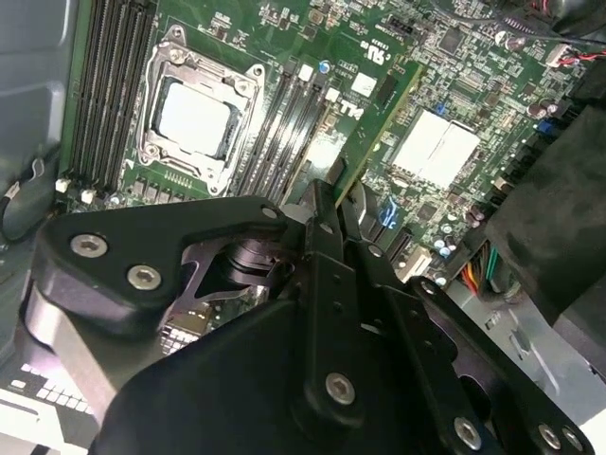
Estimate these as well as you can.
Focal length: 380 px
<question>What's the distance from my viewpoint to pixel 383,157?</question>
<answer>Its depth is about 26.8 cm.</answer>
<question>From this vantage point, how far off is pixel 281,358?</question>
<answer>About 7.2 cm from the camera.</answer>
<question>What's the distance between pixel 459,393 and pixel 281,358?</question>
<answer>Roughly 3.6 cm.</answer>
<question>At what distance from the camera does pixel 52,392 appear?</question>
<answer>About 22.6 cm from the camera.</answer>
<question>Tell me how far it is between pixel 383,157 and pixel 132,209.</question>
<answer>It's about 21.2 cm.</answer>
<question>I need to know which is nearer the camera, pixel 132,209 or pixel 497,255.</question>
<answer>Pixel 132,209.</answer>
